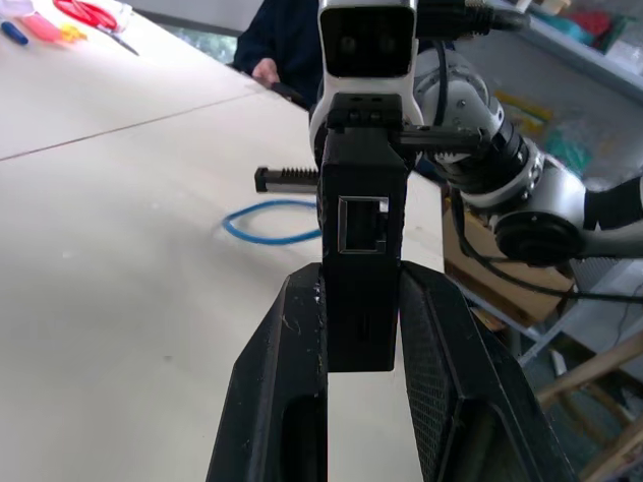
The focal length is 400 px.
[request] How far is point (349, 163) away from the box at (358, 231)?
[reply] 16 mm.
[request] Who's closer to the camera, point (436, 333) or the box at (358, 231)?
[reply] Point (436, 333).
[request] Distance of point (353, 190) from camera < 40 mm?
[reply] Nope.
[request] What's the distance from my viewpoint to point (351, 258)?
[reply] 96 mm.
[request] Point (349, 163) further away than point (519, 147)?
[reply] Nope.
